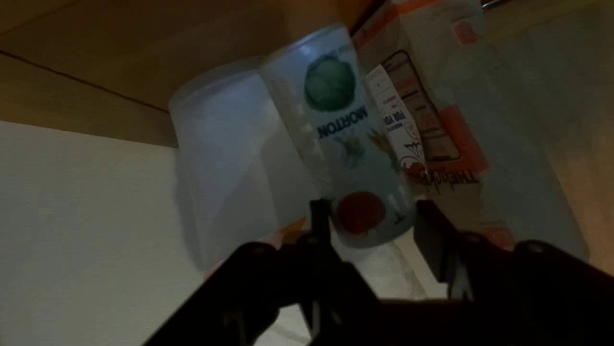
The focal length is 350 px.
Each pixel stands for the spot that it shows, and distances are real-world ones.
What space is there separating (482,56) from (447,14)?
4.7cm

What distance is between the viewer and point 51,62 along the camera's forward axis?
0.747ft

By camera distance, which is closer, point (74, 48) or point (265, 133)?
point (74, 48)

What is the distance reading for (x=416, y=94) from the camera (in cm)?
30.8

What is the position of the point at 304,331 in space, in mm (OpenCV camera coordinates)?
(-4, 138, 310)

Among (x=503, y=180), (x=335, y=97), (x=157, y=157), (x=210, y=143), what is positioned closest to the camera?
(x=335, y=97)

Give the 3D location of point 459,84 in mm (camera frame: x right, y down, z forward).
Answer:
(125, -75, 293)

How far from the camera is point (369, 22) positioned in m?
0.32

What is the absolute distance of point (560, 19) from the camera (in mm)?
443

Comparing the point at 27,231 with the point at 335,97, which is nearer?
the point at 335,97

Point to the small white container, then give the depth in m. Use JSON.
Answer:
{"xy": [343, 139], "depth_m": 0.147}

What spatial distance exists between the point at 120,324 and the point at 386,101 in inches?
23.41

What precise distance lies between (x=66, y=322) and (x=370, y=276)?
23.39 inches

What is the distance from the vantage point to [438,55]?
29.4cm

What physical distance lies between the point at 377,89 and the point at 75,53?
256mm

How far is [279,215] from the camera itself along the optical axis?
32.1 cm

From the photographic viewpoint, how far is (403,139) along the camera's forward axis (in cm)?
37.0

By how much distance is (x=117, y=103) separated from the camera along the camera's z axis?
32.5cm
